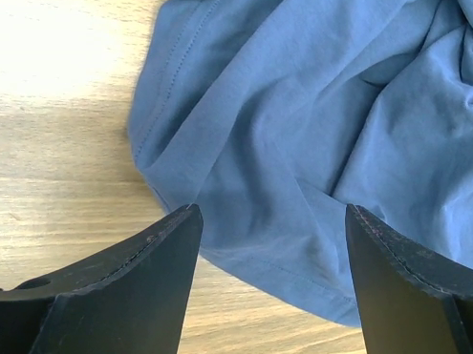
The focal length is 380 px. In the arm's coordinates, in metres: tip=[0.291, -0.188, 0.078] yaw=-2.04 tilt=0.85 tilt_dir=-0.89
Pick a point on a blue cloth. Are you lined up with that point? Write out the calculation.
Blue cloth: pixel (402, 78)
Where the gripper would land if lowered vertically: (241, 195)
Error right in the picture ≈ 0.093 m
Error up in the picture ≈ 0.060 m
Picture right, in the arm's axes = (cos(yaw), sin(yaw)) = (cos(-2.04), sin(-2.04)) = (-0.452, -0.892)
Picture up, in the arm's axes = (-sin(yaw), cos(yaw)) = (0.892, -0.452)
Move = error right × picture right + error up × picture up = 0.093 × (-0.452, -0.892) + 0.060 × (0.892, -0.452) = (0.011, -0.110) m
Goal = tip + move = (0.291, -0.188) + (0.011, -0.110) = (0.302, -0.298) m
Distance to move = √(0.011² + (-0.110)²) = 0.111 m
Lined up (within 0.02 m)? 0.111 ≥ 0.02, so no
